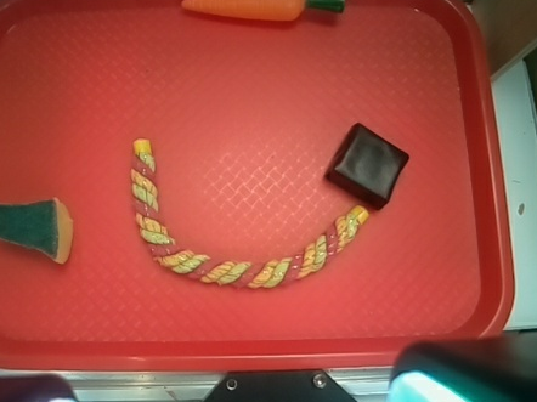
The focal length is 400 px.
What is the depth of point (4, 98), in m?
0.299
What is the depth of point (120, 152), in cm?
29.4
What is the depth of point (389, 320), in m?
0.284
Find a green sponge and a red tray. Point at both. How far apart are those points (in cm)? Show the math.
Green sponge: pixel (32, 230), depth ≈ 26.8 cm
Red tray: pixel (226, 306), depth ≈ 28.4 cm
Difference across the image ≈ 14.2 cm
Depth difference = 28.4 - 26.8 = 1.6 cm
Straight-line distance = sqrt(difference across the image^2 + depth difference^2) = sqrt(14.2^2 + 1.6^2) = 14.3 cm
